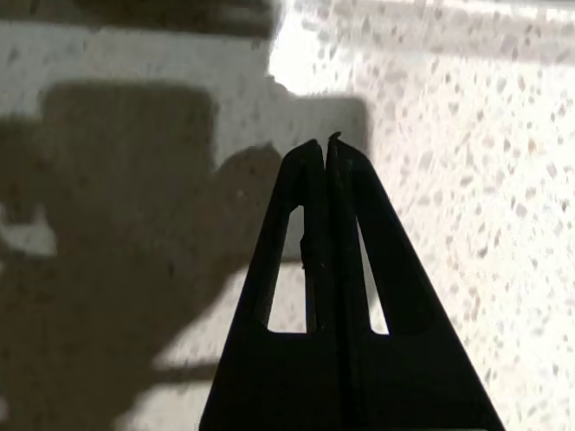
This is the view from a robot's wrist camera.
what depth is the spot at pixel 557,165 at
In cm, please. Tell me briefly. Maybe 19.6 cm.
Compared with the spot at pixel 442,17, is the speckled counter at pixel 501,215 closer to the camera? Nope
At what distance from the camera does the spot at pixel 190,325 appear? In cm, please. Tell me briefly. Somewhere near 19.3 cm.
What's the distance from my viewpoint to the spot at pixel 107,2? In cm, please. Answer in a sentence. I'd say 15.5 cm.
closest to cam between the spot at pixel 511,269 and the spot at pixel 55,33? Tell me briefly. Should be the spot at pixel 55,33.
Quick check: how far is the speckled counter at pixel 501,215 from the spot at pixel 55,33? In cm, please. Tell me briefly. About 15.7 cm.
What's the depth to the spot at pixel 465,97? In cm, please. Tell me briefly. Roughly 18.2 cm from the viewpoint.
